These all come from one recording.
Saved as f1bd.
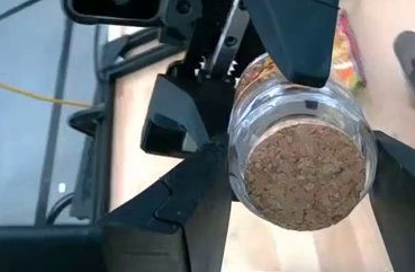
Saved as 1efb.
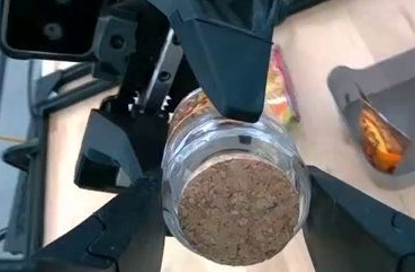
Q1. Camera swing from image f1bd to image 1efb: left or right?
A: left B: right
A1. B

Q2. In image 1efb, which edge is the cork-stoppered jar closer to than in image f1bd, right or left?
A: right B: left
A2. B

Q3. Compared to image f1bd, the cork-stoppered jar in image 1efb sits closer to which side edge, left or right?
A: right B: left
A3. B

